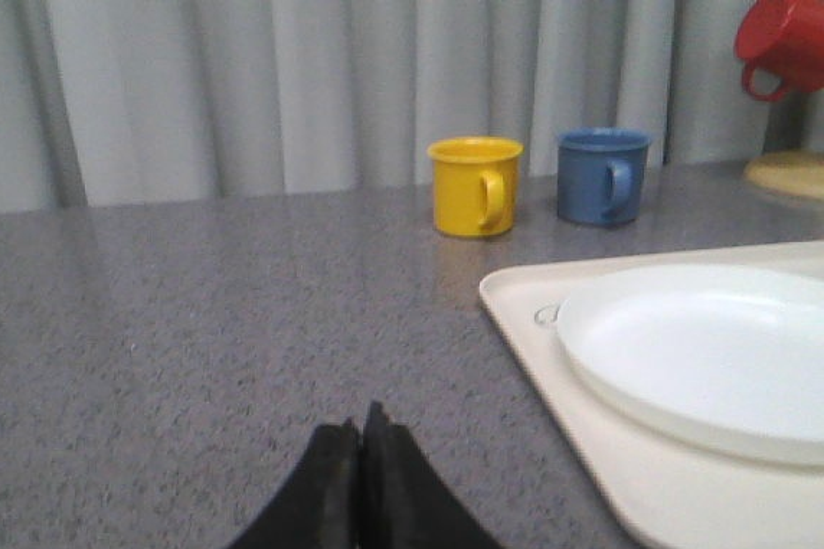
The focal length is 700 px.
Estimate the blue mug at [601, 159]'s real width, not how big it looks in the image.
=> 6.6 centimetres
Estimate, in the real 3D scene, the distance from the blue mug at [601, 159] to the red mug at [781, 35].
=> 19.0 centimetres
